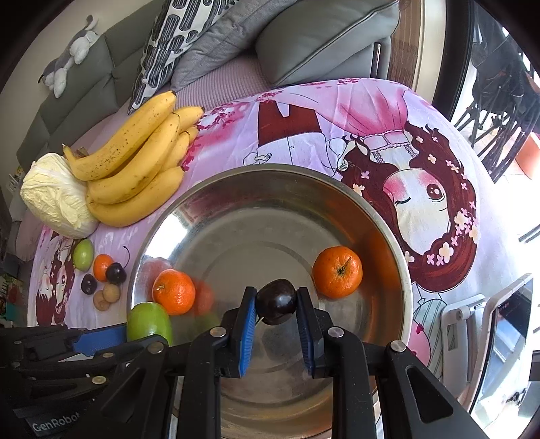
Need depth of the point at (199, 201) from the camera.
About 18.2 cm.
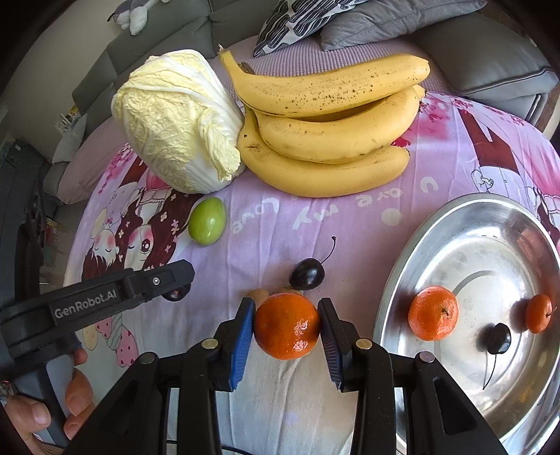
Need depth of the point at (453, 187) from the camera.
About 16.1 cm.
